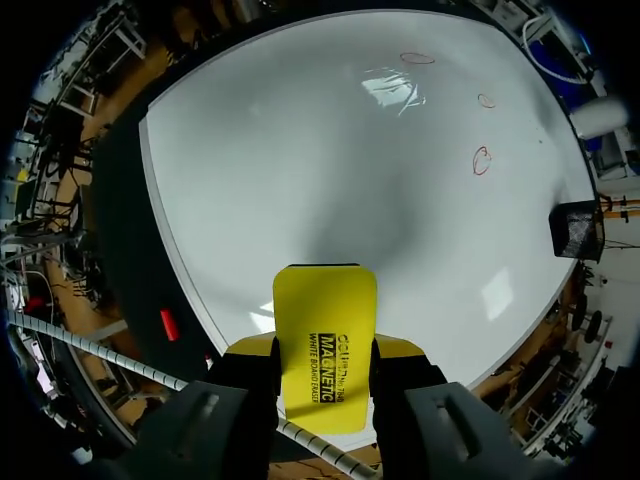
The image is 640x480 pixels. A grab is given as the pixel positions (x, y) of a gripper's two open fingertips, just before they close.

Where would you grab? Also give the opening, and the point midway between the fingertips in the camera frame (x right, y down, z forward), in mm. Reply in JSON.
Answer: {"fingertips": [[161, 291], [182, 352]], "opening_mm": 80, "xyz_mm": [-184, 94, 190]}

